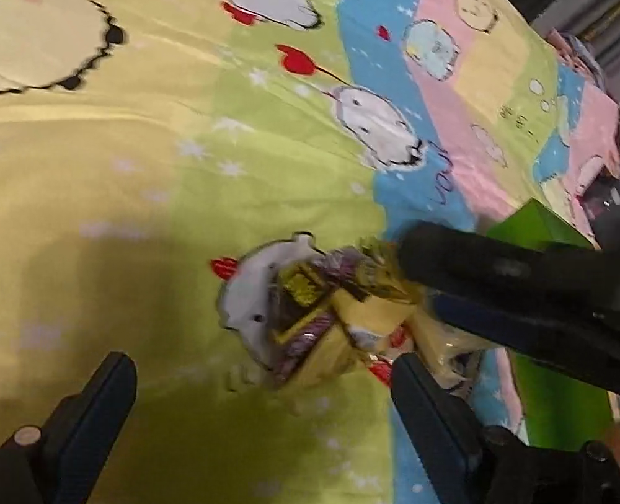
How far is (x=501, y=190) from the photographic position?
424 millimetres

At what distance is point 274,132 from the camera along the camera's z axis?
22.3 cm

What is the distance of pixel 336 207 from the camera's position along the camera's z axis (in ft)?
0.729

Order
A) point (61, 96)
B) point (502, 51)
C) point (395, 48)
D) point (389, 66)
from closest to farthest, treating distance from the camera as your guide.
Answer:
point (61, 96) → point (389, 66) → point (395, 48) → point (502, 51)

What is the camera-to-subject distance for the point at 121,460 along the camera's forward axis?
9.7cm

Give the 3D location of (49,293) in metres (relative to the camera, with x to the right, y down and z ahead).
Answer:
(-0.090, 0.014, 0.110)

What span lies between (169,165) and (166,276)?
5.9 cm

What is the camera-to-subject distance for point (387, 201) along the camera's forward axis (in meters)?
0.257

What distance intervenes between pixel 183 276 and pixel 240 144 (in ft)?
0.294

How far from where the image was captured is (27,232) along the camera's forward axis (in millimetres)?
112

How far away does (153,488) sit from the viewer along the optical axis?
9.7 centimetres

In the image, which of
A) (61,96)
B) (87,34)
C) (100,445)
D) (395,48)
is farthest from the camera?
(395,48)

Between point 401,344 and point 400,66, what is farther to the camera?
point 400,66

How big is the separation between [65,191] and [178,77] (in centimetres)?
10.9

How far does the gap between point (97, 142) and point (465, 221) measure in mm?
289

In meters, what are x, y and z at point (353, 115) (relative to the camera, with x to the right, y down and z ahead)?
(0.037, -0.110, 0.294)

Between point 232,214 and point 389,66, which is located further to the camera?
point 389,66

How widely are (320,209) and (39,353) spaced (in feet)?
0.521

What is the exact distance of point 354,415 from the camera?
160mm

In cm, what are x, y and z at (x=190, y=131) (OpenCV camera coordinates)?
(-6.1, -6.3, 18.5)

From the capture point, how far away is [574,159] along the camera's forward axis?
26.68 inches

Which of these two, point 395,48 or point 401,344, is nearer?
point 401,344

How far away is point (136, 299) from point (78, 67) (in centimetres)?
13.6
